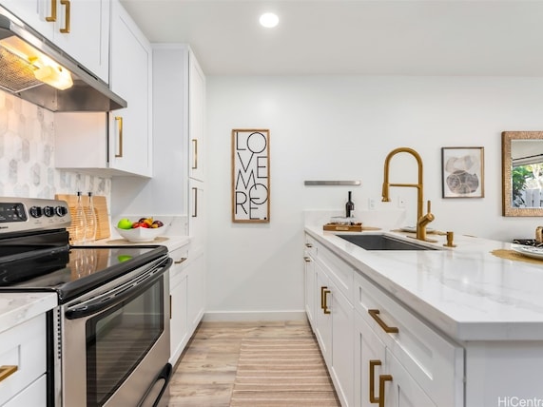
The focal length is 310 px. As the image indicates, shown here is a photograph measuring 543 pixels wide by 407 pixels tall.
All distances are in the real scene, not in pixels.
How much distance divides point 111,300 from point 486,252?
4.60 feet

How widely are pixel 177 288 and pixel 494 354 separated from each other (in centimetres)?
180

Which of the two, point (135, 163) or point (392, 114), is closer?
point (135, 163)

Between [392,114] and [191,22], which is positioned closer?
[191,22]

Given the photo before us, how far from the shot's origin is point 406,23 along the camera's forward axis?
2.15 meters

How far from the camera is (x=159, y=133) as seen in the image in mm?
2392

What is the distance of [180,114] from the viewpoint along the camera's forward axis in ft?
7.86

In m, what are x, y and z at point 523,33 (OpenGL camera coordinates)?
(1.90, 1.28, -2.30)

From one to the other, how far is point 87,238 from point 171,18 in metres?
1.59

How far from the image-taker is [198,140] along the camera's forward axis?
2.65 meters

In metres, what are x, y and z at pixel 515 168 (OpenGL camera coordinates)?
(2.42, 0.34, -3.02)

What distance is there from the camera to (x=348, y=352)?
4.36 feet

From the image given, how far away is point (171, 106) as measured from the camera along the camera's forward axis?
239cm

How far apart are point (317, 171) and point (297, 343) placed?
1569 millimetres

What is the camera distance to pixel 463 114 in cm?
304

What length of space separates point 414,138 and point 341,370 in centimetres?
240

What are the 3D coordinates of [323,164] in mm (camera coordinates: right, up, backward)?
(518, 382, -3025)

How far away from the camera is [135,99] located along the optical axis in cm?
211

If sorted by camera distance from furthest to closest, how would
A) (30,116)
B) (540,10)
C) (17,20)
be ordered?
(540,10) → (30,116) → (17,20)

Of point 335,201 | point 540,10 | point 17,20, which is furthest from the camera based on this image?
point 335,201

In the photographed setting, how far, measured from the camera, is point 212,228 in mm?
2981

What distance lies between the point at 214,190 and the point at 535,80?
3390 mm

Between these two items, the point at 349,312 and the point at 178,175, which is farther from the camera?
the point at 178,175
